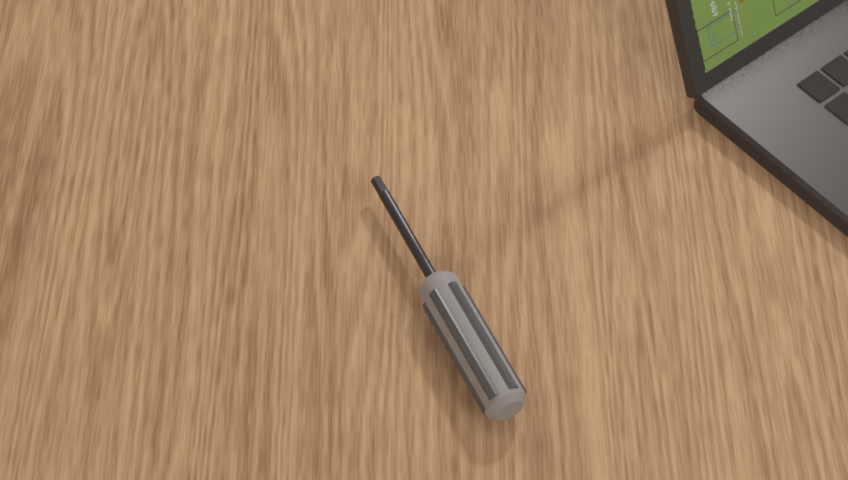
**distance from the surface at (x=44, y=5) to the screwdriver at pixel (x=461, y=328)? Answer in centimetres. Just the number.**
30.6

**Find out if the screwdriver at pixel (x=461, y=328) is farther than 40 centimeters from the camera**
Yes.

**How do the surface at (x=846, y=38) and the surface at (x=480, y=347) compare, which is closer to the camera?**
surface at (x=480, y=347)

**Checking: how far is the surface at (x=846, y=38) from the surface at (x=480, y=347)? Answer in centimetres. Just the number.**
29.5

**What's the z-distance of the surface at (x=511, y=379) from the camera? Answer in centimetres. Just the number.**
70.8

**How far does the surface at (x=95, y=334) sit from the surface at (x=724, y=121)? Answer in centimetres. Just the number.**
33.4

**Please tell me the depth of the surface at (x=775, y=67) as seen from the camera. Answer in centimetres. Just the number.**
84.8

